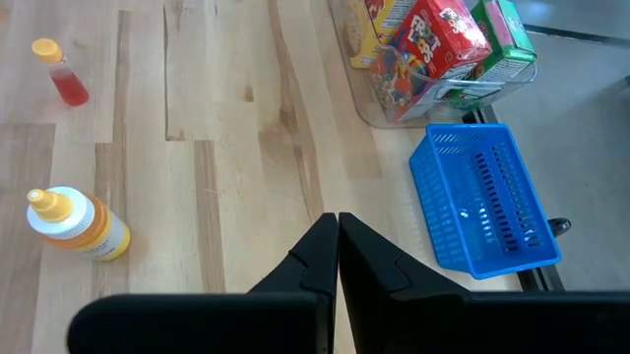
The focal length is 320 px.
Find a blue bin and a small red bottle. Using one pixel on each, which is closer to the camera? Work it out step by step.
Blue bin: at (493, 240), depth ≈ 36.3 cm
Small red bottle: at (75, 96), depth ≈ 28.1 cm
Comparison: 28.1 < 36.3
Answer: small red bottle
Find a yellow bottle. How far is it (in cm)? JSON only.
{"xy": [69, 216], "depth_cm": 17.4}
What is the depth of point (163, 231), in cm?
27.2
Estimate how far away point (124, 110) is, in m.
0.30
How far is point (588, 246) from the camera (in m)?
1.60
